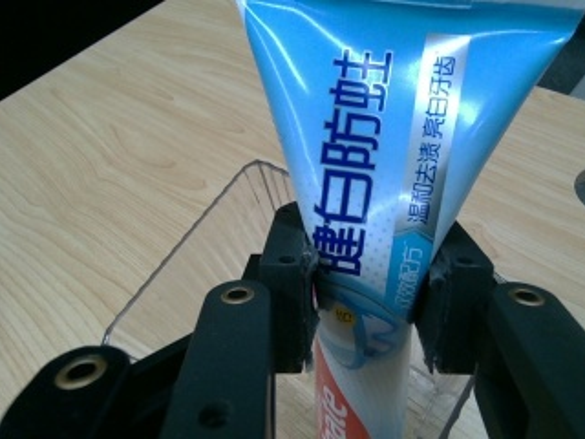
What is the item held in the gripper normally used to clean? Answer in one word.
Teeth

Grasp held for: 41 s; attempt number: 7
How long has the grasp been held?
The grasp has been held for 41 seconds.

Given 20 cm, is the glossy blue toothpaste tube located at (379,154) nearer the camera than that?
Yep

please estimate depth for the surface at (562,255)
23.2 cm

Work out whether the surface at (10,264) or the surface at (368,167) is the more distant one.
The surface at (10,264)

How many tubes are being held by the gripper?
Just one

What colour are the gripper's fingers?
Black

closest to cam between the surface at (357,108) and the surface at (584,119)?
The surface at (357,108)

